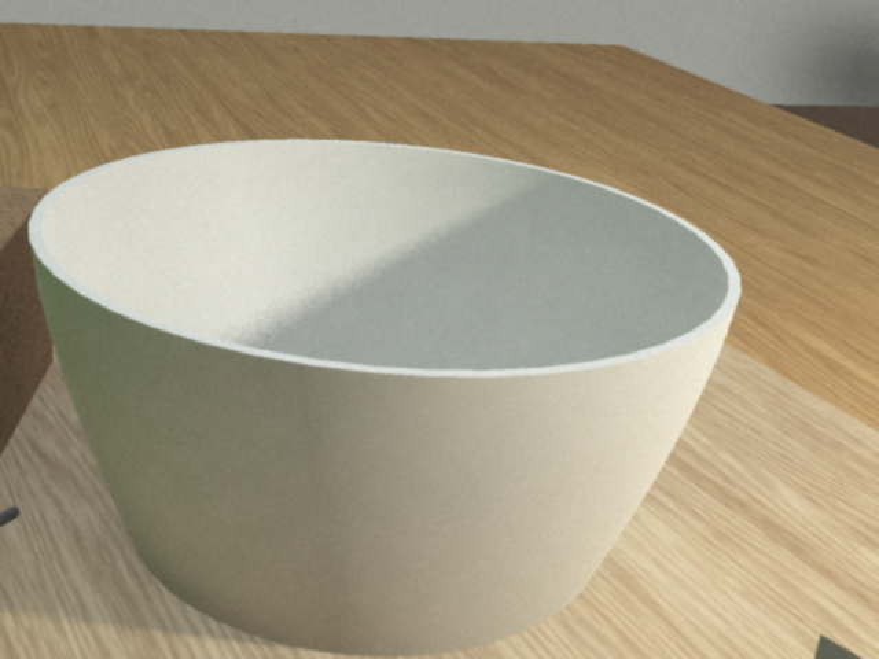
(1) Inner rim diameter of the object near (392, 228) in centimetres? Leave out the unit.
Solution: 22.3
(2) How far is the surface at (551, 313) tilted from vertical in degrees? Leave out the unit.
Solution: 16
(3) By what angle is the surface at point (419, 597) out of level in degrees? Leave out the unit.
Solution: 71
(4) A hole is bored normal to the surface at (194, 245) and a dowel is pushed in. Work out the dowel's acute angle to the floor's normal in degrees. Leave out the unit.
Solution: 76
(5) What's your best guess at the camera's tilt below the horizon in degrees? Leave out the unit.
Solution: 22
